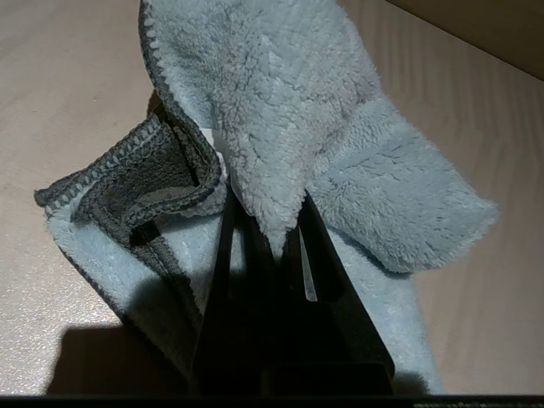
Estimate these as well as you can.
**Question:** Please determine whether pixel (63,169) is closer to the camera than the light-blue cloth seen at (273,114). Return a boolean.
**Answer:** False

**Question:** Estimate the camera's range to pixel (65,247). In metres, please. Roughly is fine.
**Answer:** About 0.11 m

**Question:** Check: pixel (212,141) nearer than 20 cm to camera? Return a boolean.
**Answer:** True

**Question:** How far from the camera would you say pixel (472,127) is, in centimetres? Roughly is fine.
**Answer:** About 22 cm

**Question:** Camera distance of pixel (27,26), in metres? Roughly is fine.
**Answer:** About 0.15 m

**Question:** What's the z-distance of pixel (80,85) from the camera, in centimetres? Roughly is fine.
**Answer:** About 15 cm

